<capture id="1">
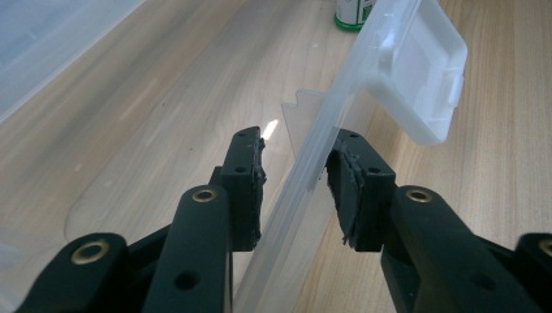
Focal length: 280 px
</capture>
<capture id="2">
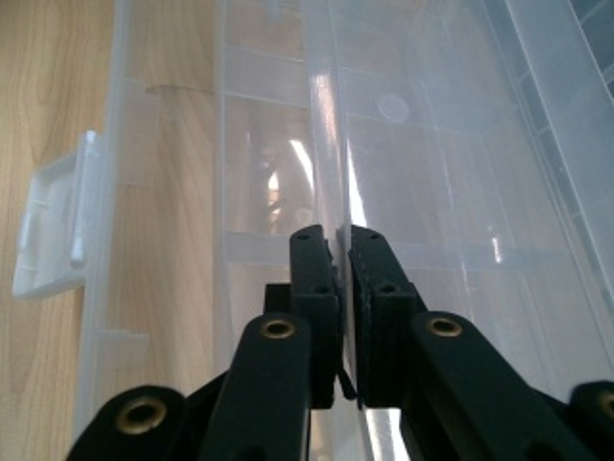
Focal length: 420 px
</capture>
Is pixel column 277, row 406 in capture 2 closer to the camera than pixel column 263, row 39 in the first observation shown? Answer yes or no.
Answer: yes
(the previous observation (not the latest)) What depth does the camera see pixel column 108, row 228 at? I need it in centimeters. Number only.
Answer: 19.5
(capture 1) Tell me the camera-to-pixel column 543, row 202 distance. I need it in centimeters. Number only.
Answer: 15.8
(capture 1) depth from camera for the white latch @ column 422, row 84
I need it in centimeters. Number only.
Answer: 13.4
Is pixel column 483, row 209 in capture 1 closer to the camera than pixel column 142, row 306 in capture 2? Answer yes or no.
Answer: yes
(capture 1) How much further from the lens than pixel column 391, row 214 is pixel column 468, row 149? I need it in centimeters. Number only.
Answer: 10.8
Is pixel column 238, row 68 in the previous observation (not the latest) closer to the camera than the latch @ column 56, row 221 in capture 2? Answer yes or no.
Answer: no
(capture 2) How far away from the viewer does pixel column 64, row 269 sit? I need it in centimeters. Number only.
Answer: 17.3
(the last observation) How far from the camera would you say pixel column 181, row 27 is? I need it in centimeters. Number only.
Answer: 35.5
